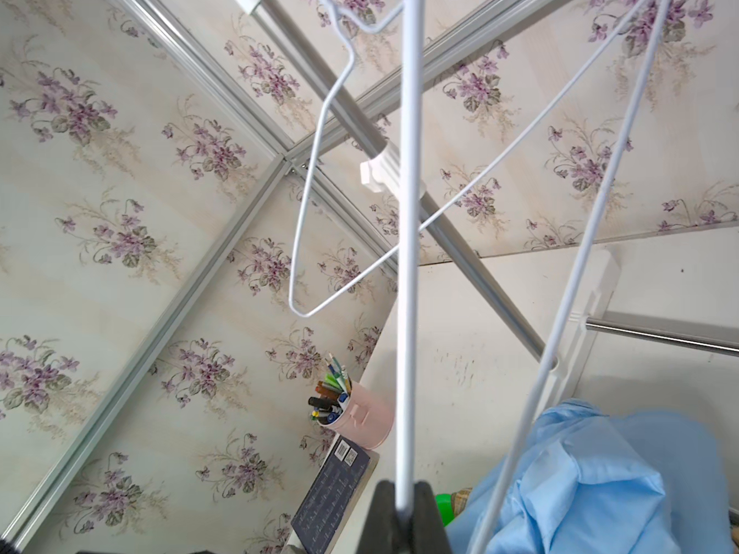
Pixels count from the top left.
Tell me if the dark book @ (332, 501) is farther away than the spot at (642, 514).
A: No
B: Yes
B: Yes
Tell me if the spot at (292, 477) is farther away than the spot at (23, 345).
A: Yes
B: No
A: Yes
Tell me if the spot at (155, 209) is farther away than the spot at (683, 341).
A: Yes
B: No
A: Yes
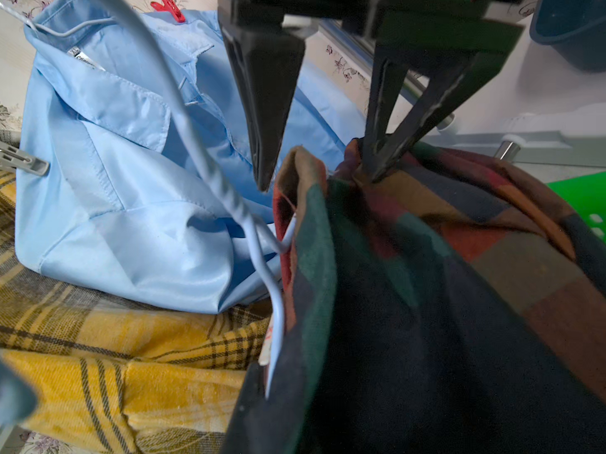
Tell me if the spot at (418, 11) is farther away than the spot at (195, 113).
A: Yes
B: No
B: No
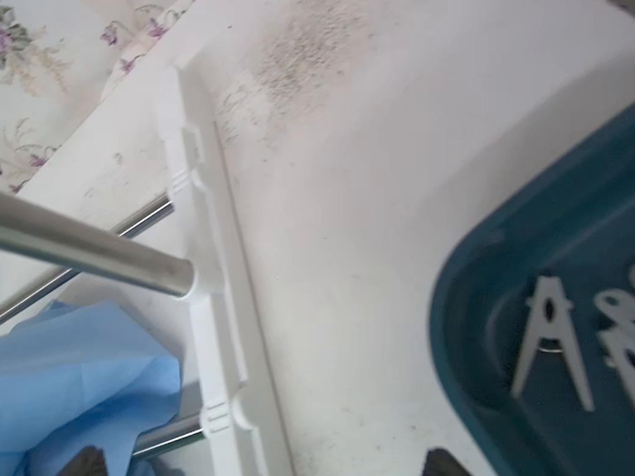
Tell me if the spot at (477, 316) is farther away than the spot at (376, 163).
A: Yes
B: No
B: No
